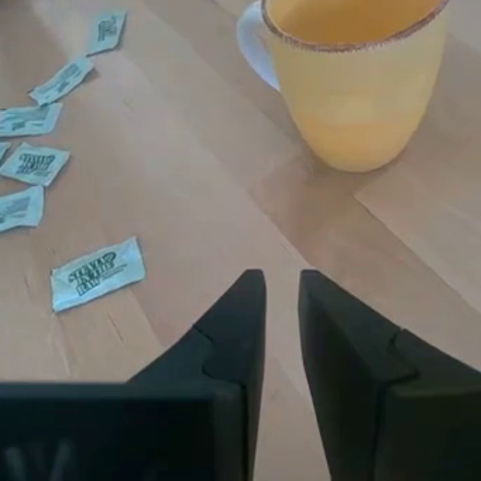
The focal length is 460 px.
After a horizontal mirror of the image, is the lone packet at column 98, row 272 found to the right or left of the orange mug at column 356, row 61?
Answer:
Right.
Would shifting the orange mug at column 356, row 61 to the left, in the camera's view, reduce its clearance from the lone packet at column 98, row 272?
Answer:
Yes.
